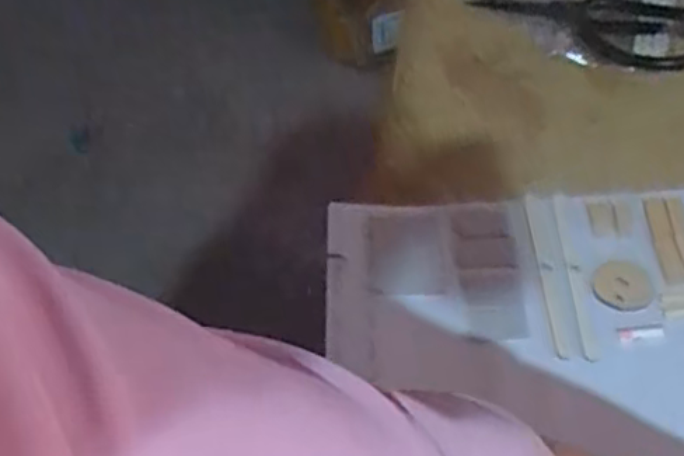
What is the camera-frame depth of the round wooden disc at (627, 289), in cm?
47.9
